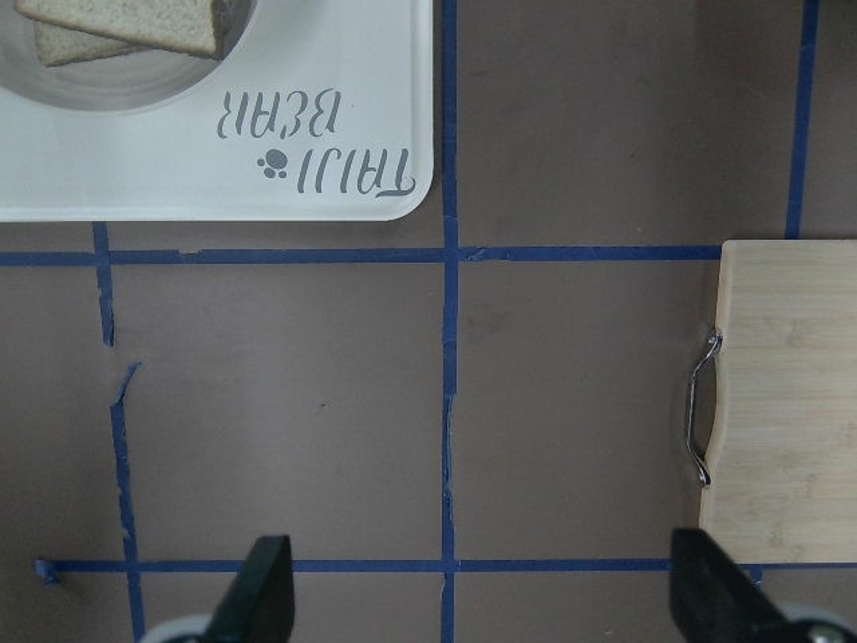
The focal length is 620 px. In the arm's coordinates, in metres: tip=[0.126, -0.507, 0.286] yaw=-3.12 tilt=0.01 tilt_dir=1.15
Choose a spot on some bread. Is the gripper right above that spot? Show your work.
Bread: at (177, 26)
Going straight down, the gripper lands at: (450, 353)
Offset right in the picture ≈ -0.161 m
Offset up in the picture ≈ 0.213 m
Picture right, in the arm's axes = (cos(yaw), sin(yaw)) = (cos(-3.12), sin(-3.12)) = (-1.000, -0.022)
Picture up, in the arm's axes = (-sin(yaw), cos(yaw)) = (0.022, -1.000)
Move = offset right * picture right + offset up * picture up = -0.161 * (-1.000, -0.022) + 0.213 * (0.022, -1.000) = (0.166, -0.209) m
New position = tip + move = (0.126, -0.507) + (0.166, -0.209) = (0.292, -0.716) m
Distance to move = sqrt(0.166^2 + (-0.209)^2) = 0.267 m
Lined up (within 0.02 m)? 0.267 >= 0.02, so no
